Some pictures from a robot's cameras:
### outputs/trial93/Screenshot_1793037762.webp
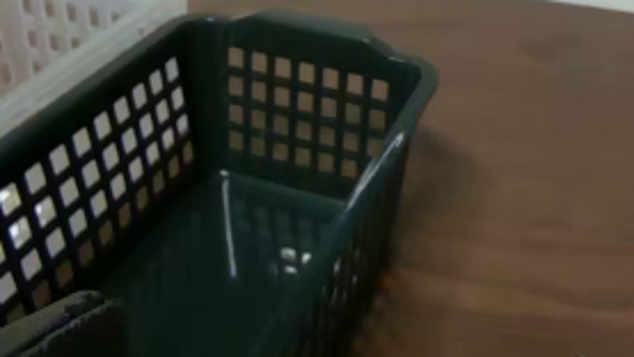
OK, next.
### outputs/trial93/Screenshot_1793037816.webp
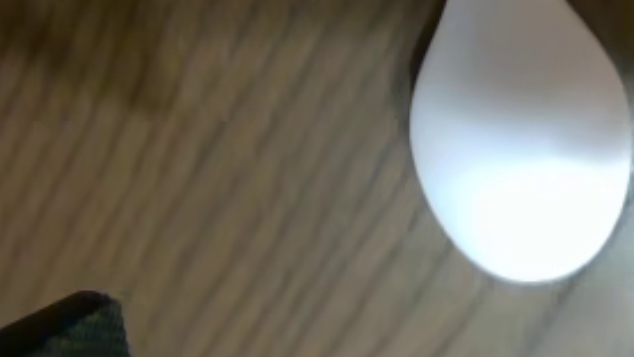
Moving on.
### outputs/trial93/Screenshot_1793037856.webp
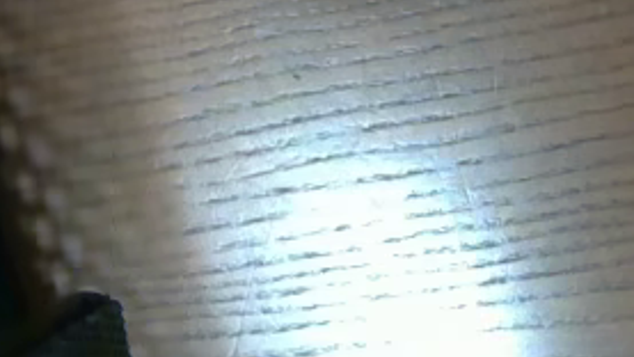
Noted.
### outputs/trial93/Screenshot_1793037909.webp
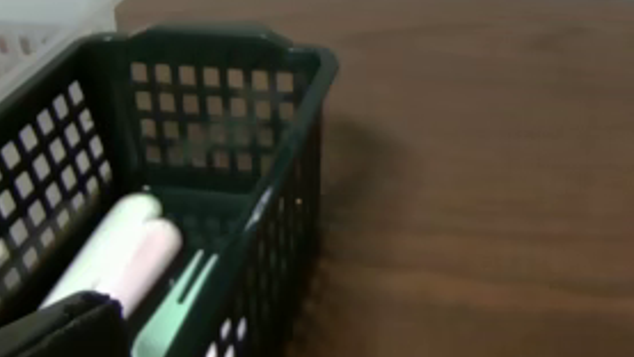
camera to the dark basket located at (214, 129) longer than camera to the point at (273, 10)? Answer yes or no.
no

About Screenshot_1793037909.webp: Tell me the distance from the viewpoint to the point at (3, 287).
About 34.2 centimetres.

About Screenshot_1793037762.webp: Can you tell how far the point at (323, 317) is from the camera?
It's roughly 26.1 centimetres from the lens.

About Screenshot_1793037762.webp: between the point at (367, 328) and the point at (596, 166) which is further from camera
It would be the point at (596, 166).

